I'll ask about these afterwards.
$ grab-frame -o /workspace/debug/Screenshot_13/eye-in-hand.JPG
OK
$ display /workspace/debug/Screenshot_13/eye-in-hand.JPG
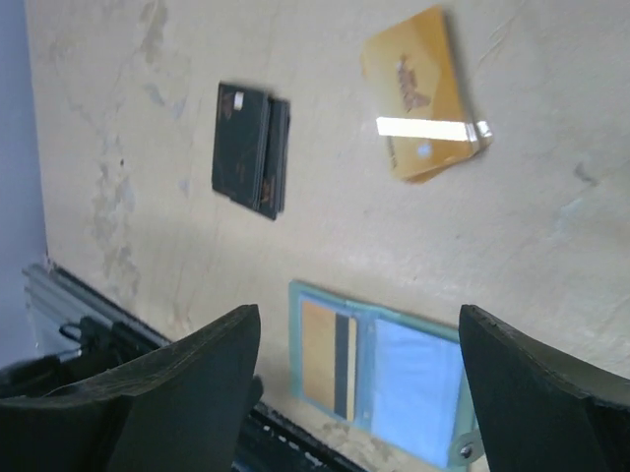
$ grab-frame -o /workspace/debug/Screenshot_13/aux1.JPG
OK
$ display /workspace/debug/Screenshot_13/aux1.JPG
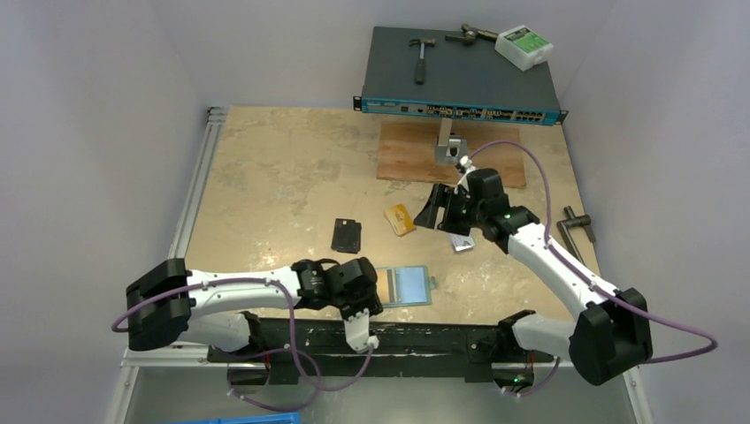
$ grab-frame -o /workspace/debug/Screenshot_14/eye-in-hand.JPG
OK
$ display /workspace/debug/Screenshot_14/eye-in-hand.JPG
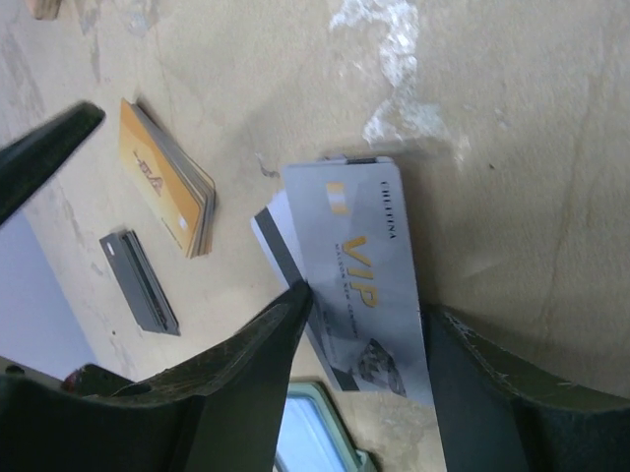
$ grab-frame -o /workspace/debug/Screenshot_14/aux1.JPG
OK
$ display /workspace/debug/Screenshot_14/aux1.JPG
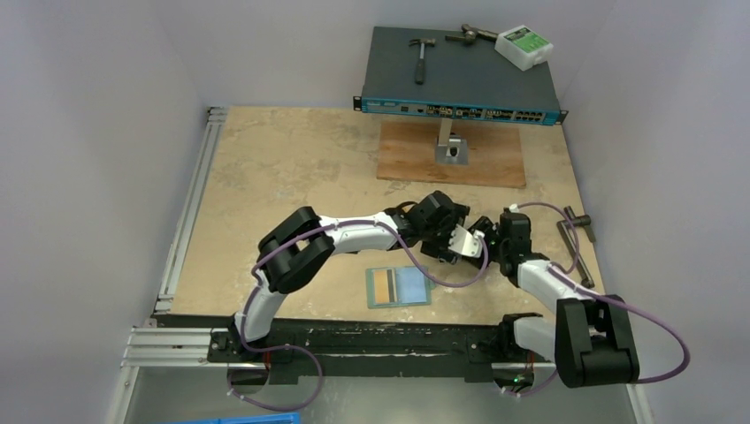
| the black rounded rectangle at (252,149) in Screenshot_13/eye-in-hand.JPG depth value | 342 mm |
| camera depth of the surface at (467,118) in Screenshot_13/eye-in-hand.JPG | 229 mm |
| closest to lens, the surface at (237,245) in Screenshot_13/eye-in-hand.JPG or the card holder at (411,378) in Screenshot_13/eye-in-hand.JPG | The card holder at (411,378) in Screenshot_13/eye-in-hand.JPG |
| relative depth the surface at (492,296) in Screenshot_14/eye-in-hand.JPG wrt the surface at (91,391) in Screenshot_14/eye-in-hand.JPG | -40 mm |
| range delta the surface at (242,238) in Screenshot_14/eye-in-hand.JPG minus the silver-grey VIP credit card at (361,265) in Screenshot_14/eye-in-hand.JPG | 84 mm |
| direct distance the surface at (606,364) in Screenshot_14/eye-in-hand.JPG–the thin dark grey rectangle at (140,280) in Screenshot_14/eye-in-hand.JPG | 343 mm |
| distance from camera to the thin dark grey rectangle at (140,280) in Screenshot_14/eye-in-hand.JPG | 368 mm |
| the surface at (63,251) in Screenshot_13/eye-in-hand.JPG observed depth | 643 mm |
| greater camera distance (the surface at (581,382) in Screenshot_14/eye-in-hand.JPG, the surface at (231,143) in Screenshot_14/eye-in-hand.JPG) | The surface at (231,143) in Screenshot_14/eye-in-hand.JPG |
